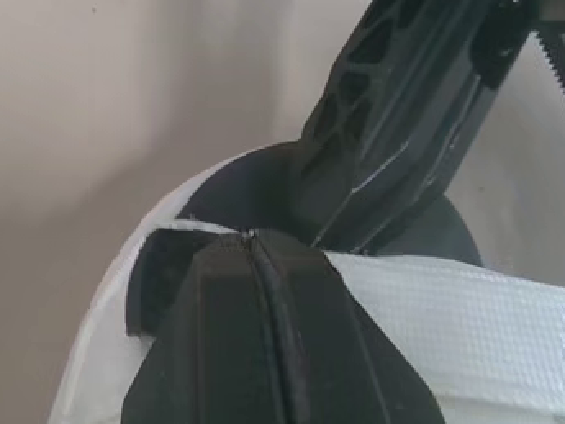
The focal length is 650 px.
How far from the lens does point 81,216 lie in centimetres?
13.7

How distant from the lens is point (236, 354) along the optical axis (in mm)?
64

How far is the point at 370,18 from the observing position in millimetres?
140

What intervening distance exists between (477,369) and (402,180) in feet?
0.141

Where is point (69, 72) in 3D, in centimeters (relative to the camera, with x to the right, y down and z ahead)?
(-5.2, -3.4, 15.3)

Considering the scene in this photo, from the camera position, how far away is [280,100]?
0.198 metres

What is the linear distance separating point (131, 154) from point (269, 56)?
0.230 ft

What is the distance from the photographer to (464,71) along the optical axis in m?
0.136

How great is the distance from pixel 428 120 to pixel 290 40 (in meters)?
0.096

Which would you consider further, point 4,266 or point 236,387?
point 4,266

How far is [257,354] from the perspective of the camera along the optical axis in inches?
2.53

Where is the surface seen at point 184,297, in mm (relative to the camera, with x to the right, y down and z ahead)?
(-11, 10, 74)

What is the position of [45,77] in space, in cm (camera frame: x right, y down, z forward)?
(-5.6, -3.2, 14.8)

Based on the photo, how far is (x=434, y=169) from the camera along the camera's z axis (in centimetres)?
13.8

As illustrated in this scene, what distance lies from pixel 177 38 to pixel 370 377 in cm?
14.0

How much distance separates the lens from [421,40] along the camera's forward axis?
0.130 meters

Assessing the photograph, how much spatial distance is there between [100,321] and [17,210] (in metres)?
0.032

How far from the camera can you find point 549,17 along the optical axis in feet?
0.463

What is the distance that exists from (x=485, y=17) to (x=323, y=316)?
0.301ft

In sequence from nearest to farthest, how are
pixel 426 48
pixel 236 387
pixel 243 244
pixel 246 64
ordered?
1. pixel 236 387
2. pixel 243 244
3. pixel 426 48
4. pixel 246 64

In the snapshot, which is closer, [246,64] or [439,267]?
[439,267]

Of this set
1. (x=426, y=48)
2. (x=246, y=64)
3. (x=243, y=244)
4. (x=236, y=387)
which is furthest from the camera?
(x=246, y=64)
